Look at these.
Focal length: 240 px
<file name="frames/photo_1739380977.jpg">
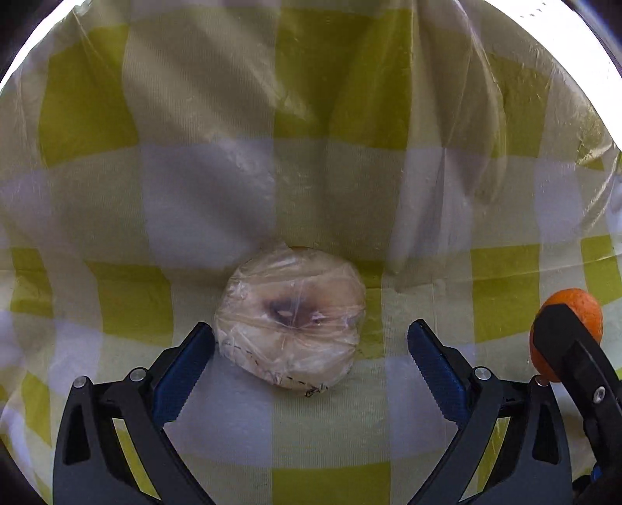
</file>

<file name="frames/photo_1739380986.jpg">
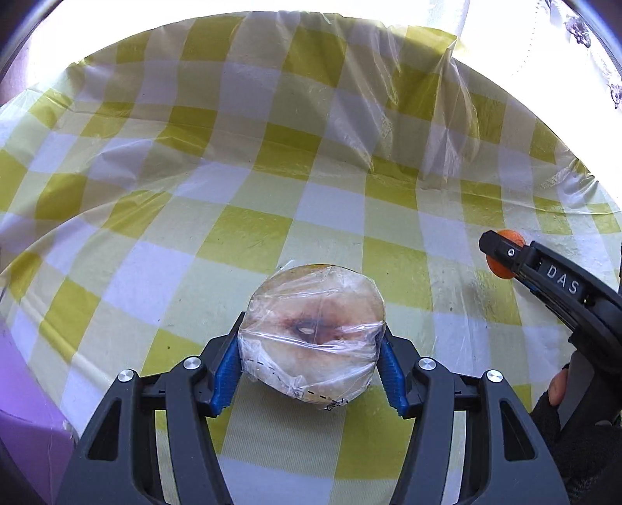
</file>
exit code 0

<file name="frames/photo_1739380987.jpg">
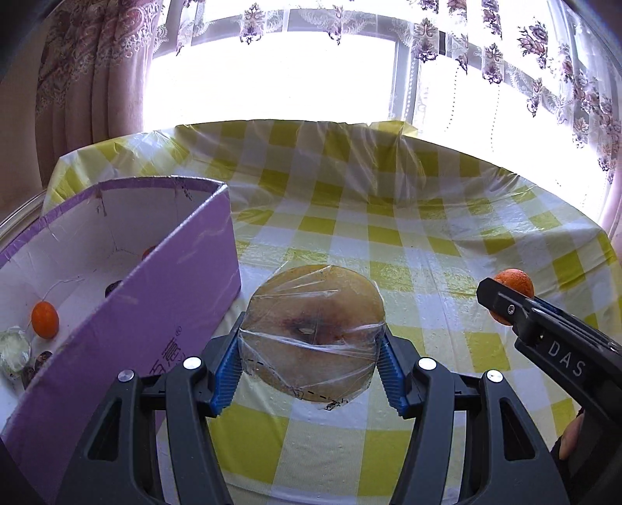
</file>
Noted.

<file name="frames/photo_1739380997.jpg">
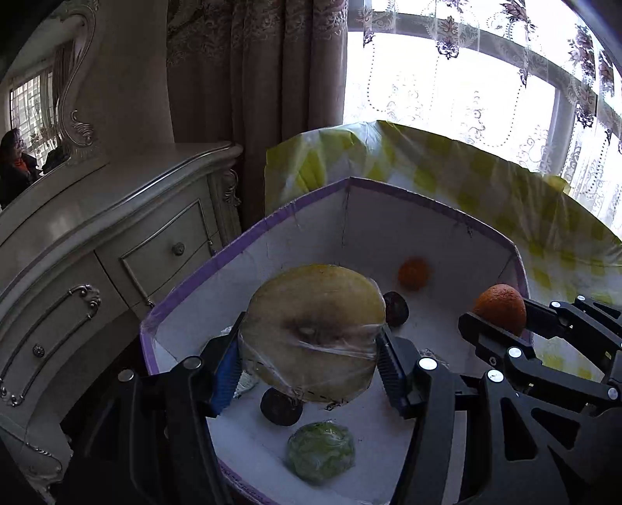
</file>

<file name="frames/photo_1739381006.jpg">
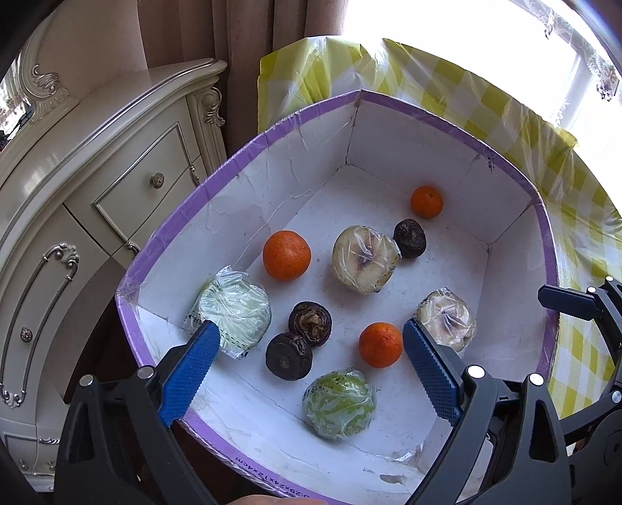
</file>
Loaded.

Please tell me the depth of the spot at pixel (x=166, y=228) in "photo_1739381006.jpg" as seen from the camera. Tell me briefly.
It's 118 millimeters away.
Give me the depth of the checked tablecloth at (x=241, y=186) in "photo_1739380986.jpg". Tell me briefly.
Its depth is about 251 millimeters.
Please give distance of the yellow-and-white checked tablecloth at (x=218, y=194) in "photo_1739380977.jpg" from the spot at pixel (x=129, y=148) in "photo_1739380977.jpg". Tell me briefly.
Around 44 millimeters.
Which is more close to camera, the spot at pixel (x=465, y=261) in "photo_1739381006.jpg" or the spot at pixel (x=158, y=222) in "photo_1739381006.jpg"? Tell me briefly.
The spot at pixel (x=465, y=261) in "photo_1739381006.jpg" is the nearer one.
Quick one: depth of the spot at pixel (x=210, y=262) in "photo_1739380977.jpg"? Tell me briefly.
Close to 104 millimeters.
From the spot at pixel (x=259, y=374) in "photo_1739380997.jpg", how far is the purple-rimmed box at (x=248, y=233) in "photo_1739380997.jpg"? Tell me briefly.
151 millimeters or so.
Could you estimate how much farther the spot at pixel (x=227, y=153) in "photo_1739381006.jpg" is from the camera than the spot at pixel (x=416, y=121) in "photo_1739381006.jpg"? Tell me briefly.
Something like 295 millimeters.
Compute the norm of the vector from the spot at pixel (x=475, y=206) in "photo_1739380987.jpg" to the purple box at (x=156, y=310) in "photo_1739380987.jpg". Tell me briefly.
About 546 millimeters, straight-line.
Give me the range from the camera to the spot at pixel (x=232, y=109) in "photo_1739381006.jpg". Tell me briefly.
I'd estimate 415 millimeters.
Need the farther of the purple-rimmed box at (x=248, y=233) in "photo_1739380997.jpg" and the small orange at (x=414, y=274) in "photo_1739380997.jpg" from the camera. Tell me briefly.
I'd go with the small orange.
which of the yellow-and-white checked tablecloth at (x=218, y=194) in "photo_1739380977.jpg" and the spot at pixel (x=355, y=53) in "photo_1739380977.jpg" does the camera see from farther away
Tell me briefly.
It would be the yellow-and-white checked tablecloth at (x=218, y=194) in "photo_1739380977.jpg".
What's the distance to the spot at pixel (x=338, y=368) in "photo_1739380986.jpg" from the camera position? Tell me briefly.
It's roughly 88 millimeters from the lens.
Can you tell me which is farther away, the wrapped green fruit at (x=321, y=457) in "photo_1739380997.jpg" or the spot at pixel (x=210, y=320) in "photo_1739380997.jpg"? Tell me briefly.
The farther one is the spot at pixel (x=210, y=320) in "photo_1739380997.jpg".
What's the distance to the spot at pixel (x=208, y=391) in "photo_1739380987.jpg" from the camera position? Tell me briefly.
I'd estimate 64 millimeters.
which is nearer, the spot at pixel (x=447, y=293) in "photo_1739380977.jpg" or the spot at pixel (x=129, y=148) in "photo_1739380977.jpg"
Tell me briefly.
I'd say the spot at pixel (x=129, y=148) in "photo_1739380977.jpg".
